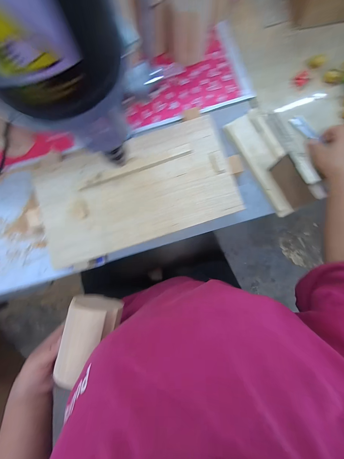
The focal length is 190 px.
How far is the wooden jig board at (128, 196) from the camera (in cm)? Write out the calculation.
Edges: (43, 226), (226, 157)
True size ~ 39.4 cm
Size in pixels = sqrt((226 - 43)**2 + (226 - 157)**2) = 196 px
Depth = focal length * true size / size in pixels = 190 * 39.4 / 196 = 38.2 cm
